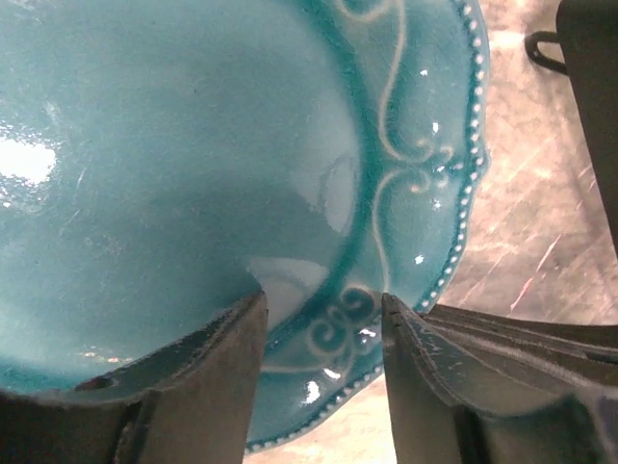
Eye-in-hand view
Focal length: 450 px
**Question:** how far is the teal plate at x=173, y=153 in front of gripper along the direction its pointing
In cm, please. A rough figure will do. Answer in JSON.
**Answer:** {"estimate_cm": 2}

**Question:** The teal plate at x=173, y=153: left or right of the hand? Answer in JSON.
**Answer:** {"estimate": "left"}

